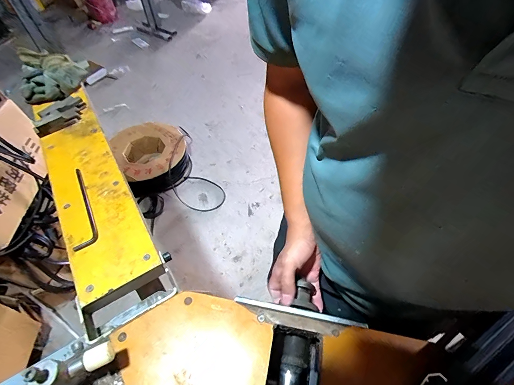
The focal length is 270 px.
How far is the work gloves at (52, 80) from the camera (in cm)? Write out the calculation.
Edges: (21, 74), (87, 74)
True span ≈ 16.4 cm
Span in the image = 87 - 21 = 66 px
Depth = focal length × true span / span in the image = 270 × 16.4 / 66 = 67.1 cm
